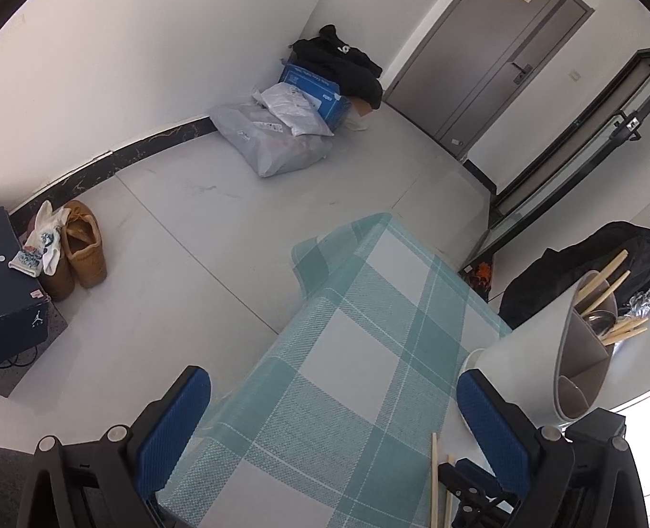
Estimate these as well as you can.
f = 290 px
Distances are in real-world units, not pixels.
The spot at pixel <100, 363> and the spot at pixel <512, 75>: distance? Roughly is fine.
108 inches.
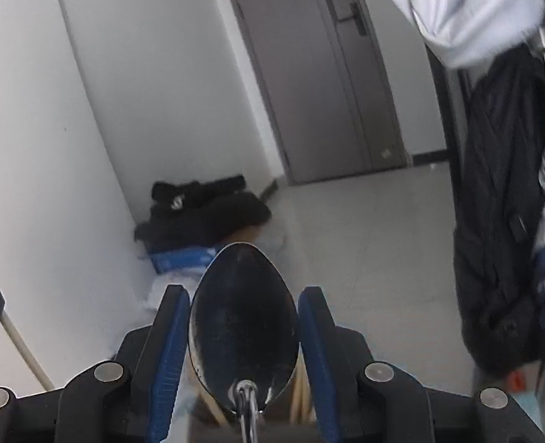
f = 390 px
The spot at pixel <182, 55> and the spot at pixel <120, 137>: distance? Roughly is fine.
28 inches.
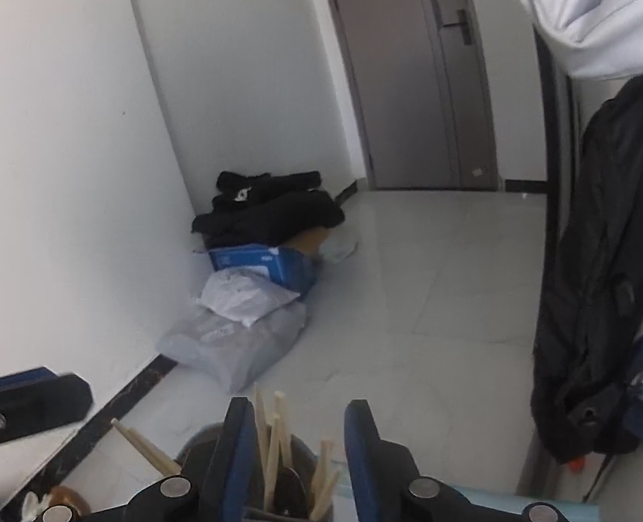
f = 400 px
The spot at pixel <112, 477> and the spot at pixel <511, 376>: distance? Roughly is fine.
44 inches.
